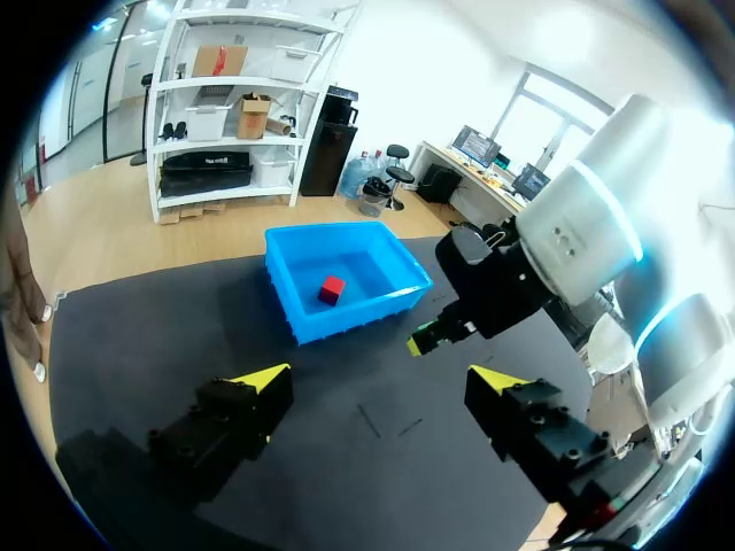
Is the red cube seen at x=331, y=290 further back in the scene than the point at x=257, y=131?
Nope
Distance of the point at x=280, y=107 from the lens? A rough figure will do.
1.4m
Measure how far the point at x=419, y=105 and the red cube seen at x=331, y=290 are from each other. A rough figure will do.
2.6m
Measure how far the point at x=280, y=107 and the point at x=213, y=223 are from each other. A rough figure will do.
1.0m
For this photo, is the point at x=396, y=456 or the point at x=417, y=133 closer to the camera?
The point at x=396, y=456
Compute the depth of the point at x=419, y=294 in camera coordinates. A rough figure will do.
0.4m
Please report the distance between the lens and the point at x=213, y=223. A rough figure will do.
1.3m
